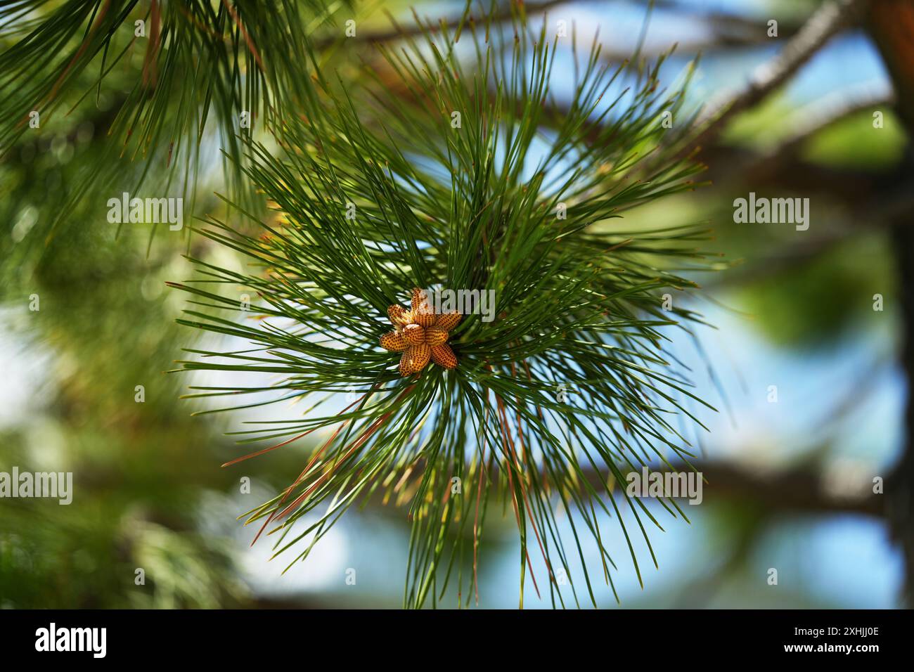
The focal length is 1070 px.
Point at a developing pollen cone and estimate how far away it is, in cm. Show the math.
Pixel: (420, 334)
Edge pixels: (412, 291), (439, 365)
Span in the image = √((439 − 412)² + (365 − 291)²) = 79 px
Physical span ≈ 3.3 cm
Distance = focal length × physical span ÷ span in the image = 1070 × 3.3 ÷ 79 = 44.7 cm
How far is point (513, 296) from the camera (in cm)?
44.9
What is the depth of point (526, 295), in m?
0.454
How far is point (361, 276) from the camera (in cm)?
44.9
